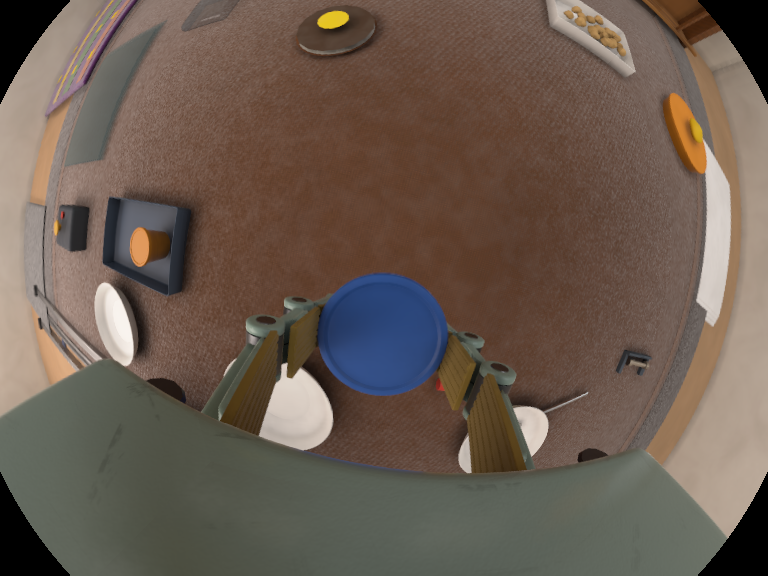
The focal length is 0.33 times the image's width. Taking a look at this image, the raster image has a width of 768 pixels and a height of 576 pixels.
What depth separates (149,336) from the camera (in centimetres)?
50.8

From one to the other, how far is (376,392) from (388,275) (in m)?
0.08

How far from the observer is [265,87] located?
0.40 metres

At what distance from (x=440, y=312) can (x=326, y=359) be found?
3.29 inches

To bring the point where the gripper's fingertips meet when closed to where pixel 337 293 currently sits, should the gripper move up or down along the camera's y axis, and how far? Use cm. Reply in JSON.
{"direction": "up", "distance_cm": 3.0}

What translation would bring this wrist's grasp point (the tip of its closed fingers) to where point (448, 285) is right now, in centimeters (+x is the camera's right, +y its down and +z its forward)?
(12.2, -3.8, 27.4)

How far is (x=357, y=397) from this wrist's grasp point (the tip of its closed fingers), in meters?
0.38

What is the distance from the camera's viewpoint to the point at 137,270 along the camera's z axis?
1.548 feet

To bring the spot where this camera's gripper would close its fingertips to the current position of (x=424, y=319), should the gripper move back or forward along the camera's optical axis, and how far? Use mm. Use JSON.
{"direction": "back", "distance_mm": 32}

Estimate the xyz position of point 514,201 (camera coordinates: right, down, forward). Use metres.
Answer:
(0.256, -0.170, 0.440)

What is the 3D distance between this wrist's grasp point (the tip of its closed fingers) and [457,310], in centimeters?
31.6

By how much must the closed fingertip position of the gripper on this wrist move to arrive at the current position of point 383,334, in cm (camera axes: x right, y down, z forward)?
(0.1, -0.3, -3.0)

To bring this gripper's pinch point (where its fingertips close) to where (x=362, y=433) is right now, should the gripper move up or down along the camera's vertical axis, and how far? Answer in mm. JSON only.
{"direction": "down", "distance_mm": 308}

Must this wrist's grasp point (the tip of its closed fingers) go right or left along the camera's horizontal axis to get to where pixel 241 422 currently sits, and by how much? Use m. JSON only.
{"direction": "left", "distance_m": 0.041}

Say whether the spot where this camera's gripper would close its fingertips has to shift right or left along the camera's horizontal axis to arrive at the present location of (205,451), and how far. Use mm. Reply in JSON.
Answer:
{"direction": "left", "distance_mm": 20}

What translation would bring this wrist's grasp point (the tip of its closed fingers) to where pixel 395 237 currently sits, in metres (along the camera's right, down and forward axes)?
(0.022, -0.125, 0.260)

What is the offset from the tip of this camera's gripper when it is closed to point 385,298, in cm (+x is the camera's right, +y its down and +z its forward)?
(0.2, -2.7, -3.4)

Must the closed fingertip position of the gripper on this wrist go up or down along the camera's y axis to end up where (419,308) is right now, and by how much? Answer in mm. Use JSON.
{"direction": "up", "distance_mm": 20}

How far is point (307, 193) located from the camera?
444 millimetres

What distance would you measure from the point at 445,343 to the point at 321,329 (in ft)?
0.27
